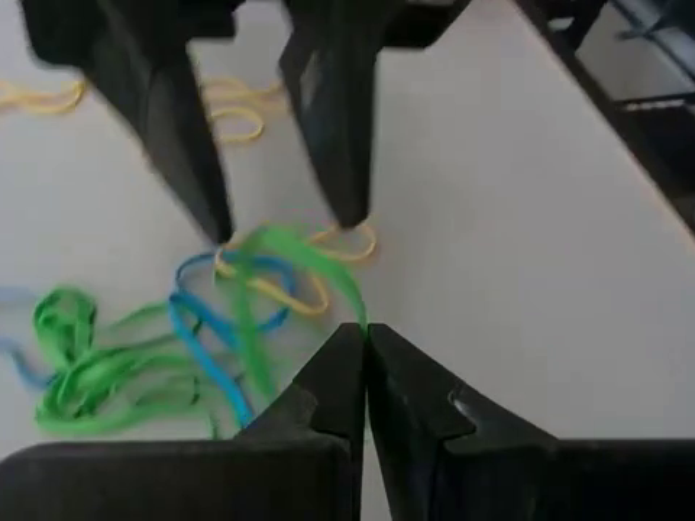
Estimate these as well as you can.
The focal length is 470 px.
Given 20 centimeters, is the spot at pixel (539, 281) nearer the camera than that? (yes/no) No
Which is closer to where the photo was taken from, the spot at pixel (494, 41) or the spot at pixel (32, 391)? The spot at pixel (32, 391)
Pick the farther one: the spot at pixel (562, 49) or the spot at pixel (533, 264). The spot at pixel (562, 49)
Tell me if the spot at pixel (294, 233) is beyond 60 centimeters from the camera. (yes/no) No
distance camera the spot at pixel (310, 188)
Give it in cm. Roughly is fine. 30 centimeters
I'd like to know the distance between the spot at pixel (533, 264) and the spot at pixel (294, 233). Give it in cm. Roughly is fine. 15 centimeters
